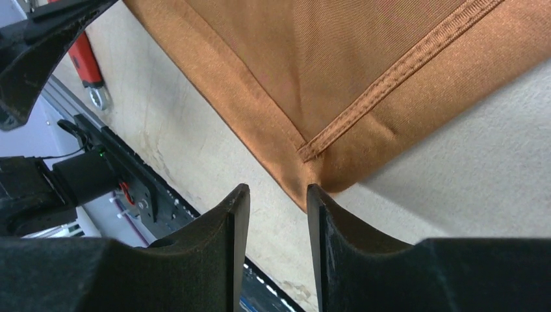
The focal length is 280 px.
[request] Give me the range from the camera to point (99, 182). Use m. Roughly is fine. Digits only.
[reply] 0.36
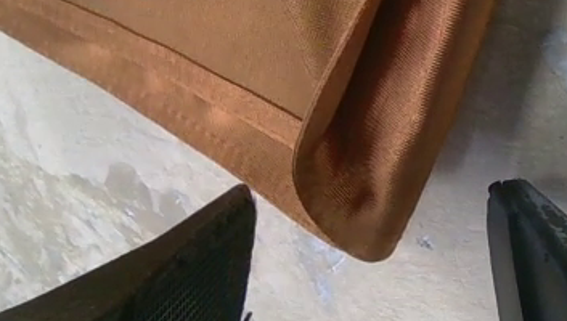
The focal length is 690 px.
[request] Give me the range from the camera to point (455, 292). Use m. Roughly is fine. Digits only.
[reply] 0.18
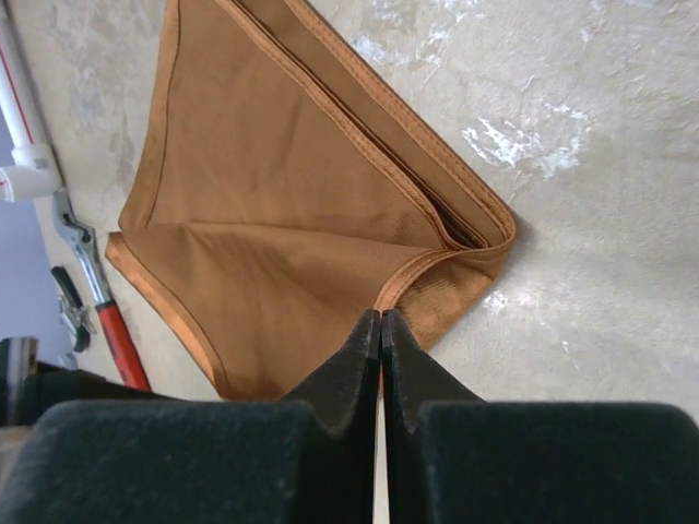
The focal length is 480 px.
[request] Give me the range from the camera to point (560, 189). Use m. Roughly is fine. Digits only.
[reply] 0.16
